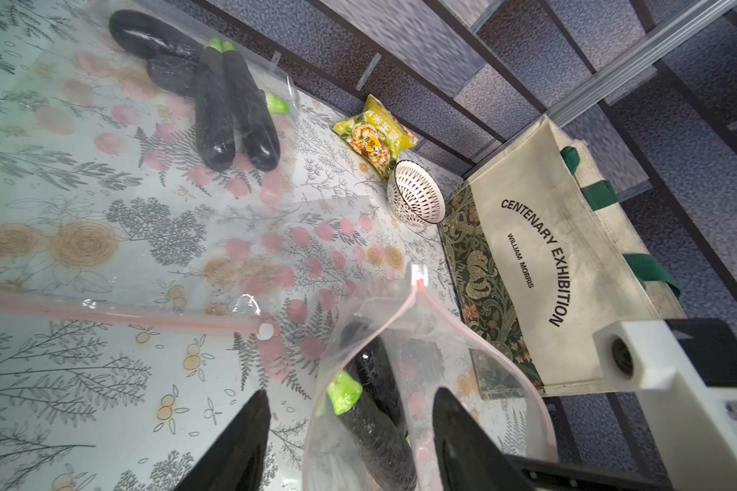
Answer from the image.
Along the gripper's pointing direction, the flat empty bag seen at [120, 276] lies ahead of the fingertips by 13.4 centimeters.
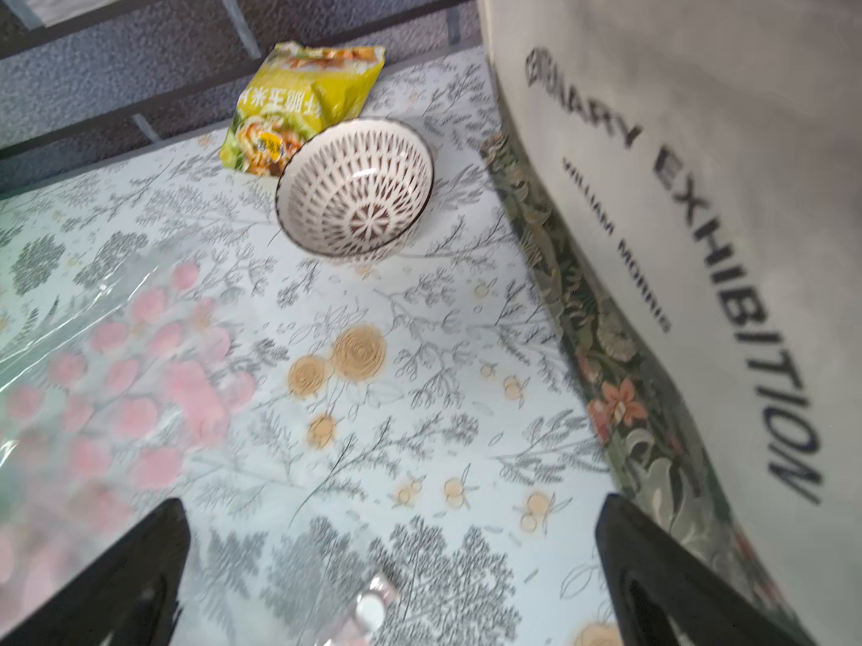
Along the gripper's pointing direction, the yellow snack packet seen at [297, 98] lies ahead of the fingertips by 31.6 centimeters.
